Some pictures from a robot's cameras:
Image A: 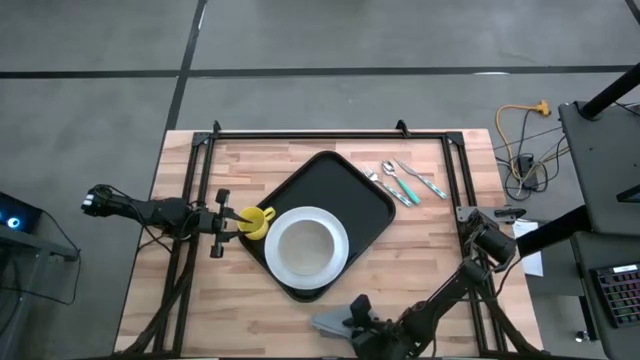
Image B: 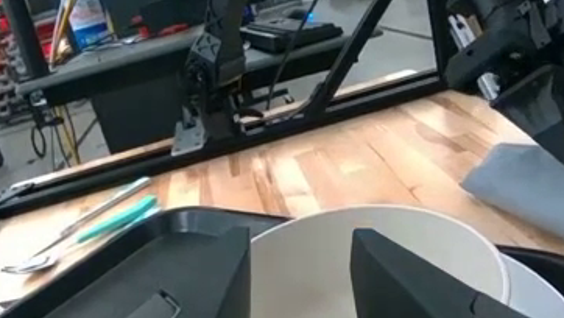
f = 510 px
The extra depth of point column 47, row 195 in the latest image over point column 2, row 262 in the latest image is 15.3 centimeters.
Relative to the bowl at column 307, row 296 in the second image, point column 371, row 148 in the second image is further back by 28.8 centimeters.
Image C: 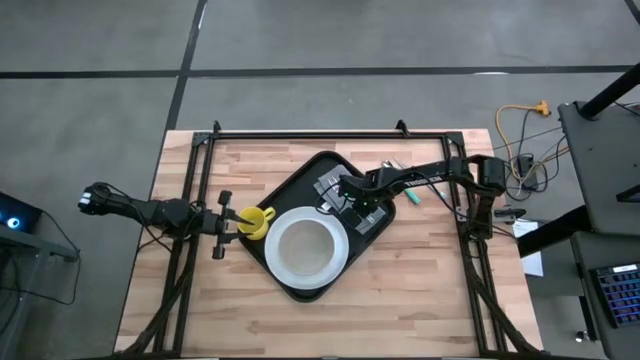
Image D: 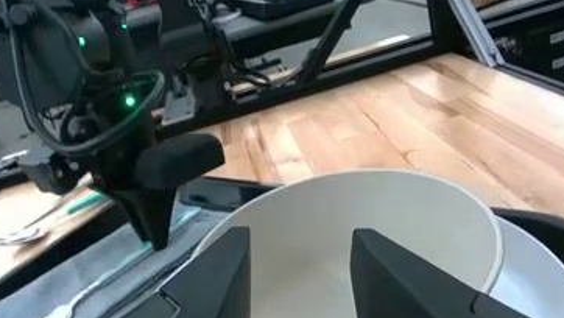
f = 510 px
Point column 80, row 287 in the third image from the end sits 47.7 centimeters from the camera.
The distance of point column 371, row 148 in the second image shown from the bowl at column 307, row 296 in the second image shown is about 32.1 centimeters.
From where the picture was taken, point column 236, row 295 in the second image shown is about 7.9 centimeters away.
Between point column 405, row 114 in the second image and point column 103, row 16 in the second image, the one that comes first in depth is point column 405, row 114 in the second image.
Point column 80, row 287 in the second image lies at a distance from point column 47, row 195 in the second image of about 31.5 centimeters.
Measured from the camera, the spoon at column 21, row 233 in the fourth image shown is 55.9 centimeters away.
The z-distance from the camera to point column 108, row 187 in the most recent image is 40.2 centimeters.
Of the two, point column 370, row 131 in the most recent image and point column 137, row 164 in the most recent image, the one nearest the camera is point column 137, row 164 in the most recent image.
